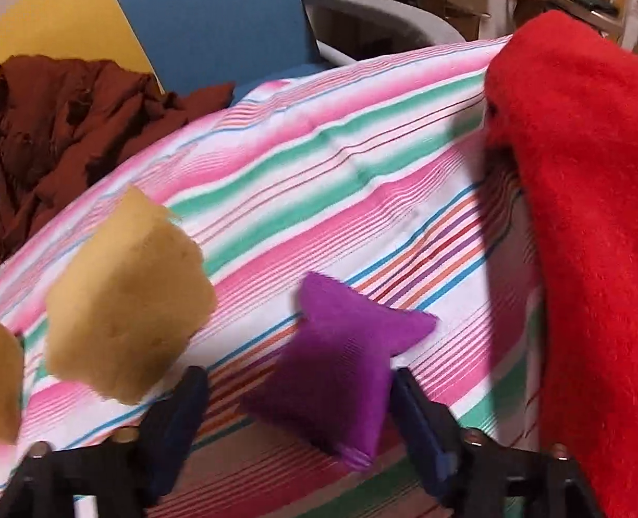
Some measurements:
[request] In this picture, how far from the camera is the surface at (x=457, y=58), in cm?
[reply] 24.3 cm
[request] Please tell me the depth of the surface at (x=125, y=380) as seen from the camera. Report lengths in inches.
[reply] 4.5 in
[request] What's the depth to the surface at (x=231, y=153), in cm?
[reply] 20.4 cm
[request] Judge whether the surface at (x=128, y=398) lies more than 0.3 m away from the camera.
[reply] no
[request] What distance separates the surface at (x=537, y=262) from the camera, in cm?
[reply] 11.3 cm
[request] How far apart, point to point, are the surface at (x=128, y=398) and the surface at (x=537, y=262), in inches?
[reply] 7.6 in
